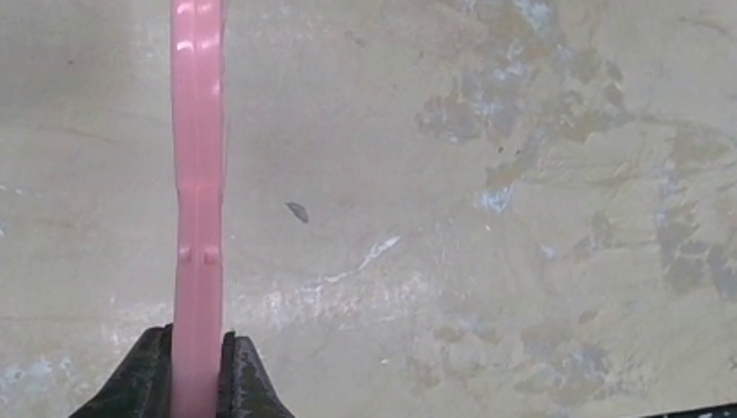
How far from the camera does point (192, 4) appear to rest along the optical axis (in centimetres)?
13.6

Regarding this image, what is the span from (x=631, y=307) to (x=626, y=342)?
0.071ft

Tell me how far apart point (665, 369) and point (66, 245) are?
0.363 m

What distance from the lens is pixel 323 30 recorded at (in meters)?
0.383

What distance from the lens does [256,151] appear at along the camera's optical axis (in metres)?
0.376

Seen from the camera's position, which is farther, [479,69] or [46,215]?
[479,69]

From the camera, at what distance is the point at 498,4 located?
16.51 inches

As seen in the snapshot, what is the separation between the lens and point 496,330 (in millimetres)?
445

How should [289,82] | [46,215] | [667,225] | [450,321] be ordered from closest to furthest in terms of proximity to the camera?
[46,215] → [289,82] → [450,321] → [667,225]

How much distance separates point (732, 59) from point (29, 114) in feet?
1.303

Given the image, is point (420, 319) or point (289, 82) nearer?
point (289, 82)

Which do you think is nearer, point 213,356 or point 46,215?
point 213,356

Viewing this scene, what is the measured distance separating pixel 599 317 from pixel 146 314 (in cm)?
26.5

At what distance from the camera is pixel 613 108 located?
1.496 ft

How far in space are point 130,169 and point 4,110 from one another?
6.4 centimetres

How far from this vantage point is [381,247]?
1.346ft

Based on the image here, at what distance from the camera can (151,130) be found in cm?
35.5

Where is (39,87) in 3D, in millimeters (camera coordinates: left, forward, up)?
(151, 332, 56)

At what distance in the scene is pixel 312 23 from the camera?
380 mm

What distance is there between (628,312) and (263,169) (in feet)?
0.790

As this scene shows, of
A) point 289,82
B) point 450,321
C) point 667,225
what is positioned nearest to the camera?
point 289,82

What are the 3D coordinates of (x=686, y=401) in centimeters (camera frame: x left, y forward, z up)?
(-19.3, 50.6, -11.9)

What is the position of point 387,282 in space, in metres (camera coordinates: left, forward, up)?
(-0.008, 0.414, -0.039)
